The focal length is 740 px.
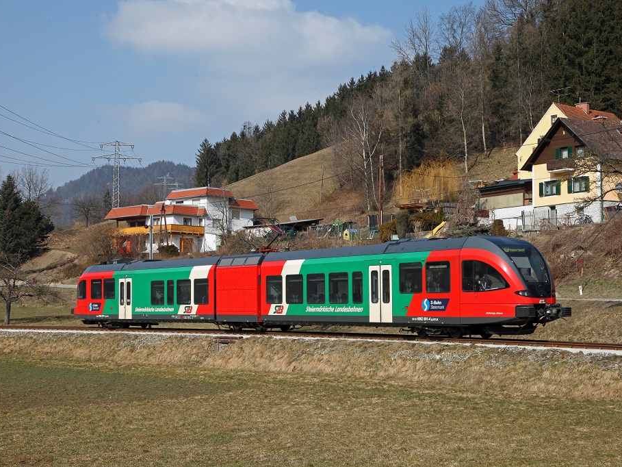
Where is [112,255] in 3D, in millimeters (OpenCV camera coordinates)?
(-21089, 2293, 79331)

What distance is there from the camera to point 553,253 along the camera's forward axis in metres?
44.0

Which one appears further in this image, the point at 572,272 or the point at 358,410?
the point at 572,272

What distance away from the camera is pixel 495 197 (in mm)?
68855

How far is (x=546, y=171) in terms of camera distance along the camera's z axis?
5946cm

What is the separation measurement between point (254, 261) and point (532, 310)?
12043mm

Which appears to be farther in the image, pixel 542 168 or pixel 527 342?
pixel 542 168

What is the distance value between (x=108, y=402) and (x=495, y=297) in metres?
10.6

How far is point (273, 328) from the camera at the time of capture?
32.7m

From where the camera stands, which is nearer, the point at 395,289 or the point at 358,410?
the point at 358,410

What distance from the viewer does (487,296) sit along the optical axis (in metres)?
20.8

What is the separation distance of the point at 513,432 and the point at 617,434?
1.65 meters

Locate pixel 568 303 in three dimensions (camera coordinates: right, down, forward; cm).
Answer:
(1189, 321, 3423)

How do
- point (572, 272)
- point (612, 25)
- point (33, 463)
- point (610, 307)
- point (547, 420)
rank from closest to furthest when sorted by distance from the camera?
point (33, 463) → point (547, 420) → point (610, 307) → point (572, 272) → point (612, 25)

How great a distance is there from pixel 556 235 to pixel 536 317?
2845cm

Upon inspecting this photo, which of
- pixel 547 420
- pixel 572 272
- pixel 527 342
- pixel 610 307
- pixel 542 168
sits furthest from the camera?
pixel 542 168

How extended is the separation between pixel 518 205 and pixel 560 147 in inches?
343

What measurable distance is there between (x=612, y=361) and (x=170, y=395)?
1028 centimetres

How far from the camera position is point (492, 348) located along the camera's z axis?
1905 cm

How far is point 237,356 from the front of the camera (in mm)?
24204

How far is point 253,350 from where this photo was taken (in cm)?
2401

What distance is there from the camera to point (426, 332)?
23.0 metres

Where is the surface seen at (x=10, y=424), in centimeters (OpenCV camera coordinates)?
(-576, 367, 1433)
